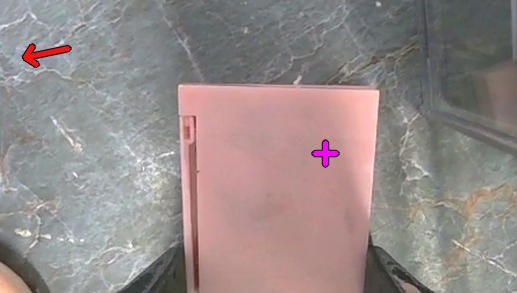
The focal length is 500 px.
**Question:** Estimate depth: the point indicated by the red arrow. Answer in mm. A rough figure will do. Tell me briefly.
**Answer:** Roughly 142 millimeters.

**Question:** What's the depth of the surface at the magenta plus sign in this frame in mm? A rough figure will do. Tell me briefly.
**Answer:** Approximately 130 millimeters.

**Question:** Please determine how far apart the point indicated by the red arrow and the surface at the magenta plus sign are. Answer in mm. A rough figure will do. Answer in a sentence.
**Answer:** That's roughly 86 millimeters.

